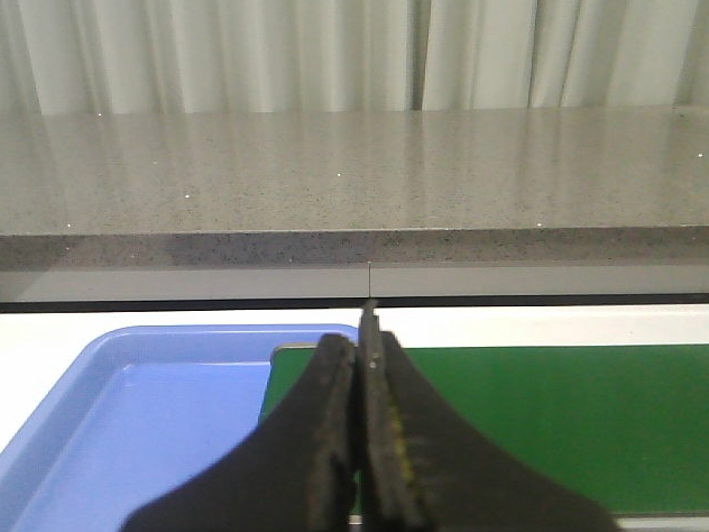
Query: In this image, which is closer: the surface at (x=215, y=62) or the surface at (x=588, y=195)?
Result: surface at (x=588, y=195)
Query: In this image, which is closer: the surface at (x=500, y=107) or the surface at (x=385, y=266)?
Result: surface at (x=385, y=266)
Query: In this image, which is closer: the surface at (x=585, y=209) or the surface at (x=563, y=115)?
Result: surface at (x=585, y=209)
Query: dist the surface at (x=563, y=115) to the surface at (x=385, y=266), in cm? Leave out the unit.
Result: 66.0
